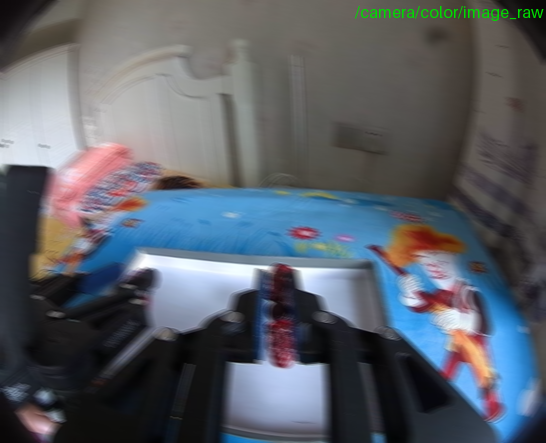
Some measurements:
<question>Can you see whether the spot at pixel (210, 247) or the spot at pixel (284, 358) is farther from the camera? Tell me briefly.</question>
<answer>the spot at pixel (210, 247)</answer>
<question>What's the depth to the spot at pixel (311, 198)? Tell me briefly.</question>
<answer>Maybe 37.7 cm.</answer>
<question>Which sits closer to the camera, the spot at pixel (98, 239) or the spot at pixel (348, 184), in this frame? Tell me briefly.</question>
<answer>Looks like the spot at pixel (98, 239).</answer>
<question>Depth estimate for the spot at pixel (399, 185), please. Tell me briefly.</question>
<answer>Roughly 62.0 cm.</answer>
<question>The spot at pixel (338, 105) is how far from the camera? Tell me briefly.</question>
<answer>About 56.3 cm.</answer>
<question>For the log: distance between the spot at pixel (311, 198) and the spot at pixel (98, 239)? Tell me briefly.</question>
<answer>Roughly 42.8 cm.</answer>
